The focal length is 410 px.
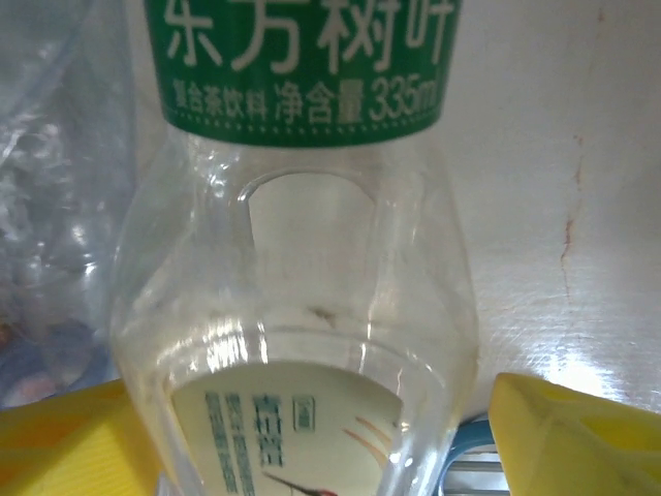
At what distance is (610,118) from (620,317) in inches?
2.68

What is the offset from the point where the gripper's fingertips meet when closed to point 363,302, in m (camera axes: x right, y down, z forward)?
(0.008, -0.019, 0.013)

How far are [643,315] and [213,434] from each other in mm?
129

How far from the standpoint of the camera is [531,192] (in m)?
0.098

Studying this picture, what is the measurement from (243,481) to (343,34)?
0.080 metres

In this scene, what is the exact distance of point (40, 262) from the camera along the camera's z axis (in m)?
0.114

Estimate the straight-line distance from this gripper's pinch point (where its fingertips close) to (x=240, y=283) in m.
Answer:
0.034

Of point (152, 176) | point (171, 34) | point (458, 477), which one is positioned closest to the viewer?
point (171, 34)

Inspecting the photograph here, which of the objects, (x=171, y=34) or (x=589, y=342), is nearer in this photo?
(x=171, y=34)

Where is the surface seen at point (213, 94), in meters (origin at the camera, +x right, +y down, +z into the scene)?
(-0.020, -0.027, 0.071)

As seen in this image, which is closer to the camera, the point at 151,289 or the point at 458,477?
the point at 151,289

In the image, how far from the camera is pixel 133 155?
0.311ft

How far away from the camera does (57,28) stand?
0.260ft

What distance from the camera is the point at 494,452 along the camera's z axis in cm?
17.3

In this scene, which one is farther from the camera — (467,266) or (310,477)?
(467,266)

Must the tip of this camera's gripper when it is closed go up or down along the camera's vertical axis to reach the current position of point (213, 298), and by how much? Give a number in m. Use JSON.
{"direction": "up", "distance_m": 0.022}

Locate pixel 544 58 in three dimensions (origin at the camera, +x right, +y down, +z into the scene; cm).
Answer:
(4.3, -3.8, 8.0)

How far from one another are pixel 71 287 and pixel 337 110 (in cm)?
9.8

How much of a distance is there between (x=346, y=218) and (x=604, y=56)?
0.204 feet

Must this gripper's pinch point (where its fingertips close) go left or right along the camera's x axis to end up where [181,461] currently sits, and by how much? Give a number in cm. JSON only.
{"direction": "left", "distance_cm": 2.9}

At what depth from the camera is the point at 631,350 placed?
13.3cm

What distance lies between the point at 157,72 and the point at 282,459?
0.255ft

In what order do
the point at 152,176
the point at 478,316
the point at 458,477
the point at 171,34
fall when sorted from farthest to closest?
1. the point at 458,477
2. the point at 478,316
3. the point at 152,176
4. the point at 171,34

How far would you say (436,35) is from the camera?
7.5 centimetres

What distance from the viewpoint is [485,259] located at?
4.38 inches

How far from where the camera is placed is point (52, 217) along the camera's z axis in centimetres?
10.6

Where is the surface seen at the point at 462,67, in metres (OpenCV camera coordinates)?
(0.027, -0.037, 0.082)
